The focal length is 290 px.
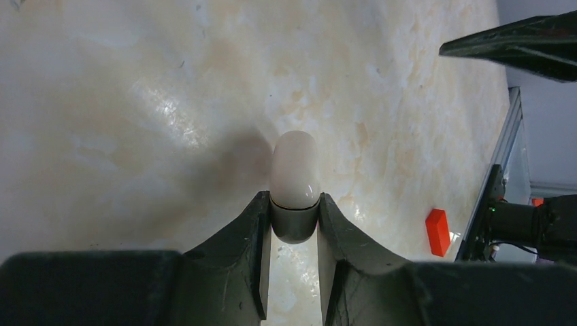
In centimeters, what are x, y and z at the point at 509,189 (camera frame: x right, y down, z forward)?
(43.2, 5.2, 58.2)

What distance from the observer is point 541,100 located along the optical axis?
1.967ft

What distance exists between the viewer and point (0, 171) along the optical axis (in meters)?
0.10

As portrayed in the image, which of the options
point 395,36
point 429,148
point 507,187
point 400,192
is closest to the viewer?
point 395,36

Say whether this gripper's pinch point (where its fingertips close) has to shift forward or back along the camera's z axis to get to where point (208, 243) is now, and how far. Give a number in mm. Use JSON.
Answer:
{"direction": "back", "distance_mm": 66}

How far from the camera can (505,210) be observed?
0.44 m

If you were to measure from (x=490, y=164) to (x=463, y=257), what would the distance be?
18.0 cm

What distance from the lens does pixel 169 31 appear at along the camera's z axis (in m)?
0.13

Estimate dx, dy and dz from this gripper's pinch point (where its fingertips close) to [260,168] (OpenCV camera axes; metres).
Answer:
(-0.019, -0.016, 0.020)

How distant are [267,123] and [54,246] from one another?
0.11 meters

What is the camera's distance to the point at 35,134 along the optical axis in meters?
0.10

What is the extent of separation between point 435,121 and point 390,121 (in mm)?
99

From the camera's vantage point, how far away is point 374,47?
24.2 cm

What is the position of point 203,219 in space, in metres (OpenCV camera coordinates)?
(-0.045, 0.028, 0.147)

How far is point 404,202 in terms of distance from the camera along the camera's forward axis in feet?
0.96

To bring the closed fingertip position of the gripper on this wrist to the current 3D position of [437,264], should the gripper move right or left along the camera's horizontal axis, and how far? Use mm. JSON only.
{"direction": "right", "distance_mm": 16}

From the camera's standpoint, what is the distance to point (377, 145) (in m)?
0.25

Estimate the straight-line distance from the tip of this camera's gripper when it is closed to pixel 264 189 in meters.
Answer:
0.03

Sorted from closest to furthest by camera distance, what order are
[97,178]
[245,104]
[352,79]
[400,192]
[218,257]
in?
[218,257], [97,178], [245,104], [352,79], [400,192]

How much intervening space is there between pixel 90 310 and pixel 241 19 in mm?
155

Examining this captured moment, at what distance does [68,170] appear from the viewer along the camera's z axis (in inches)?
4.27

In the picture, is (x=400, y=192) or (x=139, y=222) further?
(x=400, y=192)

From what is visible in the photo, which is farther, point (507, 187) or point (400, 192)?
point (507, 187)

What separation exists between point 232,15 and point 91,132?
0.290 ft

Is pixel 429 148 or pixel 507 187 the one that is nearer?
pixel 429 148

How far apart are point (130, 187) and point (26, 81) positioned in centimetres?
5.0

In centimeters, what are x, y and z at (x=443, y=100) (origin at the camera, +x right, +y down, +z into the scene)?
(17.9, -7.5, 34.7)
